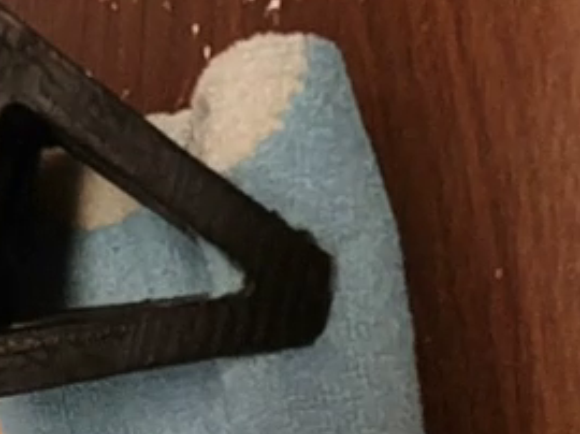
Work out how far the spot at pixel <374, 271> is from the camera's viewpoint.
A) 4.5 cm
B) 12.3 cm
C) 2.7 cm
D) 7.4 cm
B) 12.3 cm
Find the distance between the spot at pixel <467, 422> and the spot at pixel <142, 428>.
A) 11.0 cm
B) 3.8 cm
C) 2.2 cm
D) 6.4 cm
D) 6.4 cm
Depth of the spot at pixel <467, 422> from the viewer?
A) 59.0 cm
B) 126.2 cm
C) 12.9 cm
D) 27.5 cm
C) 12.9 cm
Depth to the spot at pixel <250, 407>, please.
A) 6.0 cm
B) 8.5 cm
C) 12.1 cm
C) 12.1 cm
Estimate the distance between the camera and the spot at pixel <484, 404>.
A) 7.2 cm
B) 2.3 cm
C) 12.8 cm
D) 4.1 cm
C) 12.8 cm
